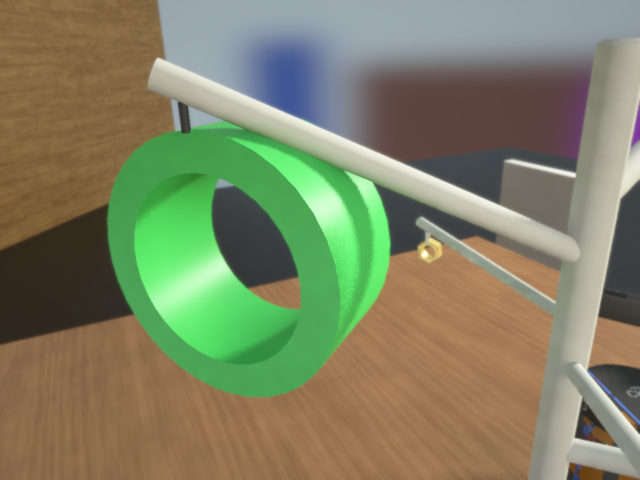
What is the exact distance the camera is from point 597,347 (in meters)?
0.636

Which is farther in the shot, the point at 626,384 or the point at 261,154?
the point at 626,384

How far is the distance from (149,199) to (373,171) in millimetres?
86

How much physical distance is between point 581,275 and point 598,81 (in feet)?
0.245

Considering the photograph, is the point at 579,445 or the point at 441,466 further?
the point at 441,466

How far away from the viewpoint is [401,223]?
11.522 feet

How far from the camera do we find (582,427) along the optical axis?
0.346 metres

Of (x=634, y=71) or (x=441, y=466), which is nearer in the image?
(x=634, y=71)

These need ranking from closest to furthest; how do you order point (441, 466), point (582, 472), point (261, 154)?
point (261, 154), point (582, 472), point (441, 466)

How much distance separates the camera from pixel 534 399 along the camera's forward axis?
0.546 m

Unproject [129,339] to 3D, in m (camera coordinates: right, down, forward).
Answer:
(-0.269, 0.140, 0.690)

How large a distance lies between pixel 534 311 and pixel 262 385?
64.1 centimetres

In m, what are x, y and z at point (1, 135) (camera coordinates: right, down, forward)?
(-2.093, -0.687, 3.217)

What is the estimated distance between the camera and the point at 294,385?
0.180 m

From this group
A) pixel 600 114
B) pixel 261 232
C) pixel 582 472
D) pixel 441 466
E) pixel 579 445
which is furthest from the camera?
pixel 261 232

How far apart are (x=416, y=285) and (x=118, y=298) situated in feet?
6.942

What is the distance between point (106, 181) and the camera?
13.834ft

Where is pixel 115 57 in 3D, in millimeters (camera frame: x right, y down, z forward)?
(-1765, -1575, 4224)

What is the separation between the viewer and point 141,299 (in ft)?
0.670

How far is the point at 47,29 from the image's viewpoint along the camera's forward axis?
3.516 metres

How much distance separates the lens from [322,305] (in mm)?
162

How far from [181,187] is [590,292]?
0.172 meters

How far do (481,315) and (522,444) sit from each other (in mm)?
257
